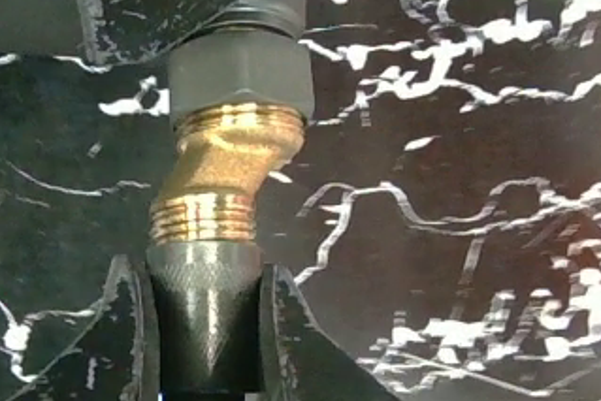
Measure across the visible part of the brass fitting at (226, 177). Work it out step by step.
Real size ≈ 2.6 cm
Edge pixels: (207, 239), (249, 104)
Apparent size = √((249 − 207)² + (239 − 104)²) = 141 px
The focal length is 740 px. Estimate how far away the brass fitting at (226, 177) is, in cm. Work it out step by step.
Depth = focal length × real size / apparent size = 740 × 2.6 / 141 = 13.6 cm
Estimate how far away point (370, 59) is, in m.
0.251
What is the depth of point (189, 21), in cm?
13.1
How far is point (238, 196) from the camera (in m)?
0.130
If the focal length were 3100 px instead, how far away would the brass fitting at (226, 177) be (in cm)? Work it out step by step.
Depth = focal length × real size / apparent size = 3100 × 2.6 / 141 = 57.2 cm
